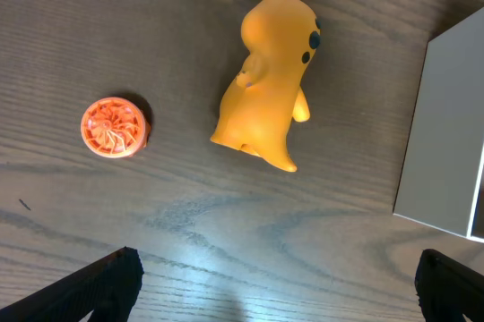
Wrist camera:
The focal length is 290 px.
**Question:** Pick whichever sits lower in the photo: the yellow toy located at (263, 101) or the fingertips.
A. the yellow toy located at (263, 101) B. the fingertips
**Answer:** B

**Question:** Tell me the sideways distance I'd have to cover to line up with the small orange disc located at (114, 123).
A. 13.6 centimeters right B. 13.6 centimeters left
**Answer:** B

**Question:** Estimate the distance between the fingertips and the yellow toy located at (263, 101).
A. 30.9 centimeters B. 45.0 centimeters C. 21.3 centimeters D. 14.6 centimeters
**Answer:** D

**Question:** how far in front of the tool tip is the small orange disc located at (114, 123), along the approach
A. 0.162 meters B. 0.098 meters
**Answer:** A

